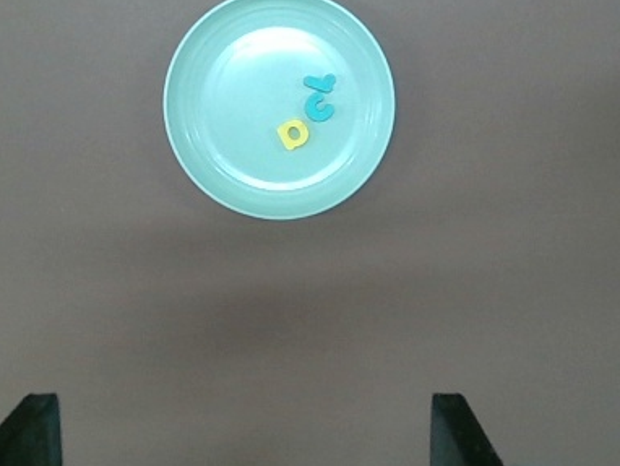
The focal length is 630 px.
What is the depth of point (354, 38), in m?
0.535
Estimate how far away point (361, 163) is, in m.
0.552
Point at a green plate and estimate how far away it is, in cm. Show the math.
Position in the image: (244, 60)
Edge pixels: (164, 103), (393, 103)
Span in pixels = 393 - 164 = 229 px
True span ≈ 19.6 cm
Distance = focal length × true span / span in pixels = 630 × 19.6 / 229 = 53.9 cm
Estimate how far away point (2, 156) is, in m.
0.567
